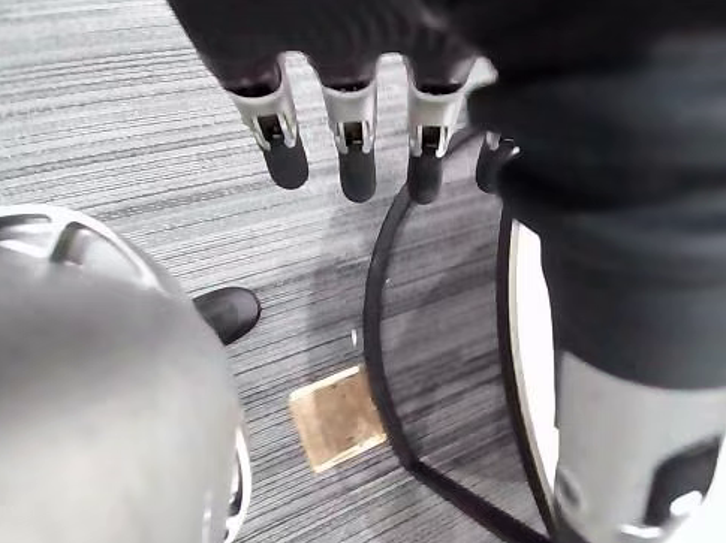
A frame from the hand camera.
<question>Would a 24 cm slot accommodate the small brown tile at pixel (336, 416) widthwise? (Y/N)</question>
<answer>Y</answer>
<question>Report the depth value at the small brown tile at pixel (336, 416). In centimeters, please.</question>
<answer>56.8 cm</answer>
